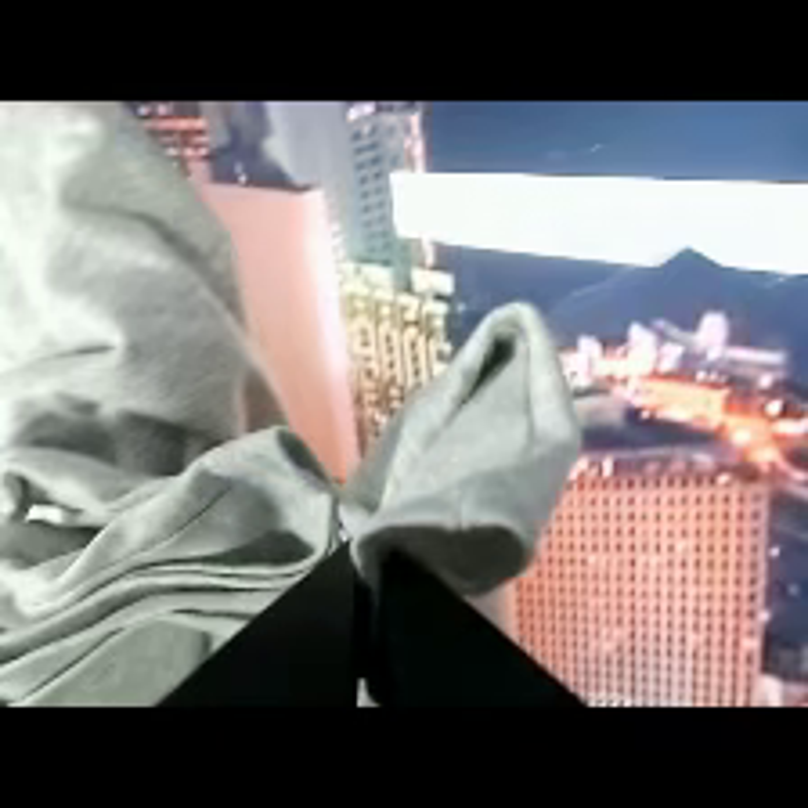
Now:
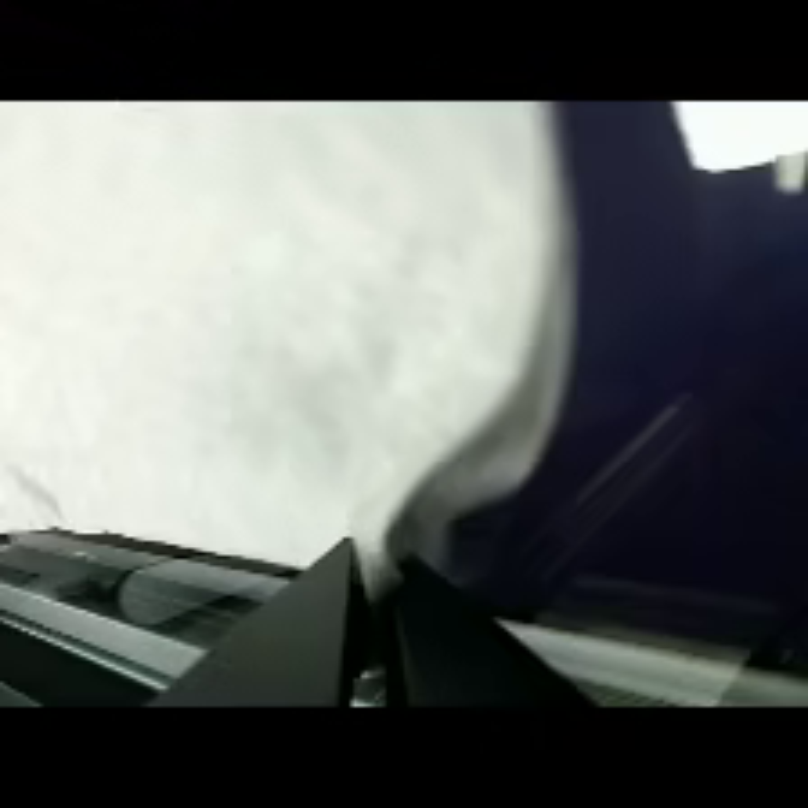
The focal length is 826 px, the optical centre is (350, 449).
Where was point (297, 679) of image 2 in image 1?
on the gripper
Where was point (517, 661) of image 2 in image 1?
on the gripper
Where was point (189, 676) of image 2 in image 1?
on the gripper
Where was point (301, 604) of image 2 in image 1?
on the gripper
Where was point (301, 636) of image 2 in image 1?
on the gripper
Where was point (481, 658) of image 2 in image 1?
on the gripper
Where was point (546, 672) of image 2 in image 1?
on the gripper
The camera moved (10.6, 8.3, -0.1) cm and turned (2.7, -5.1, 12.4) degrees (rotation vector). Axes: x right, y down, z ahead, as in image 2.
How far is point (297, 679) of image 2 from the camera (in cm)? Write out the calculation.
In image 1: it moves with the camera, so can't triangulate
Depth ~ 12.7 cm
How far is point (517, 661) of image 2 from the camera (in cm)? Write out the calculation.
In image 1: it moves with the camera, so can't triangulate
Depth ~ 14.0 cm
